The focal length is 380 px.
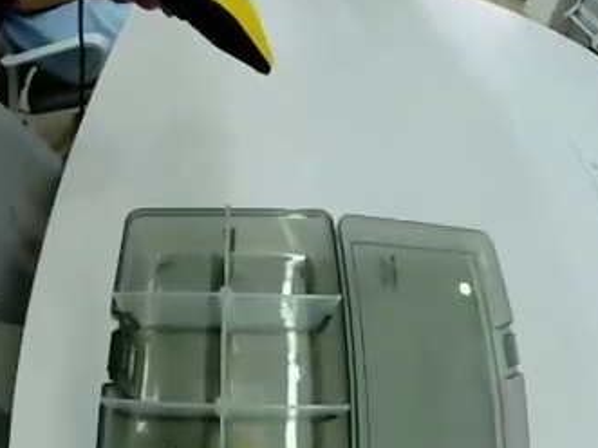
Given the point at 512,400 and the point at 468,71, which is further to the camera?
the point at 468,71

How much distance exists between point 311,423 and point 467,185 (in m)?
0.237

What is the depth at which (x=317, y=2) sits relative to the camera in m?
0.488

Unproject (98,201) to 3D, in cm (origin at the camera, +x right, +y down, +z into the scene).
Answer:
(-14.7, -2.1, 25.6)

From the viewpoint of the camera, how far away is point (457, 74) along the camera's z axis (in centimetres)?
42.6

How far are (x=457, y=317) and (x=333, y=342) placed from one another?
0.083m

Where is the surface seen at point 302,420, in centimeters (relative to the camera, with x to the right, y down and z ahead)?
(0.5, 10.7, 19.2)

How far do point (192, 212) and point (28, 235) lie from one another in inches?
5.90

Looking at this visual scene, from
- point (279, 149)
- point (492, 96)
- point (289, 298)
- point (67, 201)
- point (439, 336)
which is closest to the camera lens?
point (289, 298)

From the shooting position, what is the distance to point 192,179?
0.905 ft

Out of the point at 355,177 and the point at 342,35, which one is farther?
the point at 342,35

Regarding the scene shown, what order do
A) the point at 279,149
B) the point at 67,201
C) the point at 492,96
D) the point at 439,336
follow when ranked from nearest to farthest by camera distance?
the point at 439,336, the point at 67,201, the point at 279,149, the point at 492,96

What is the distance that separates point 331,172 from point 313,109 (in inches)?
3.04

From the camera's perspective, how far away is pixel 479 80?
16.99 inches

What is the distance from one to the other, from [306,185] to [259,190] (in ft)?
0.117

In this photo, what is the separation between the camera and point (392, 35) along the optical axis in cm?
45.7

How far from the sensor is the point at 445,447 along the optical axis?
0.173 meters

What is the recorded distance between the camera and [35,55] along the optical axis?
0.680 m

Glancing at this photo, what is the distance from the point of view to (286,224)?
219 millimetres

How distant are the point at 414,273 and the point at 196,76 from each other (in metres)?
0.273

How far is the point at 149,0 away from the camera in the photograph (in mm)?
193

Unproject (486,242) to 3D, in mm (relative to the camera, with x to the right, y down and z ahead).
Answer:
(130, 8, 242)

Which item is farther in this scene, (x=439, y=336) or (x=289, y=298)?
(x=439, y=336)
